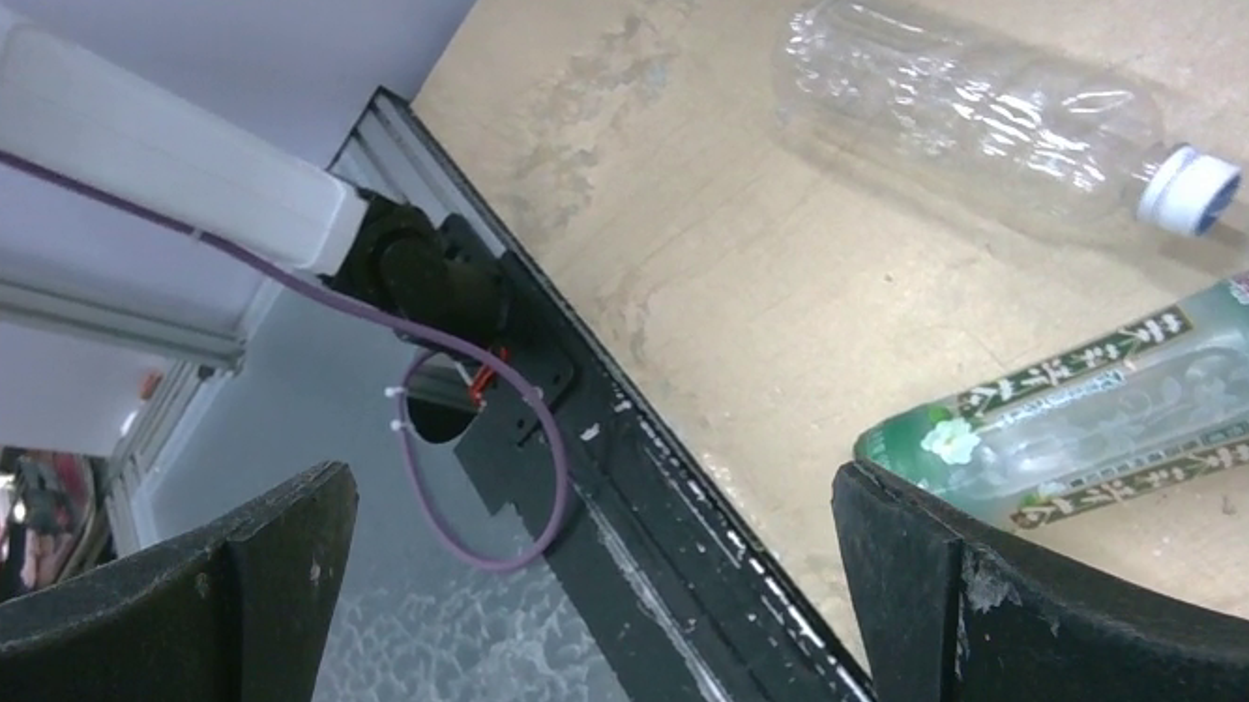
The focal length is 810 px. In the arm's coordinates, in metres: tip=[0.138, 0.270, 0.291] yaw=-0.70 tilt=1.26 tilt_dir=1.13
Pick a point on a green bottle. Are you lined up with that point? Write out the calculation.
Green bottle: at (1233, 379)
Spot straight below the gripper: (994, 557)
Gap right in the image ≈ 0.097 m
Gap up in the image ≈ 0.051 m
Image right, in the arm's axes = (cos(yaw), sin(yaw)) = (cos(-0.70), sin(-0.70)) = (0.765, -0.644)
Image up, in the arm's axes = (-sin(yaw), cos(yaw)) = (0.644, 0.765)
Move = gap right × image right + gap up × image up = 0.097 × (0.765, -0.644) + 0.051 × (0.644, 0.765) = (0.107, -0.023) m
New position = tip + move = (0.138, 0.270) + (0.107, -0.023) = (0.245, 0.247) m
Distance to move = √(0.107² + (-0.023)²) = 0.109 m
Lined up (within 0.02 m)? 0.109 ≥ 0.02, so no
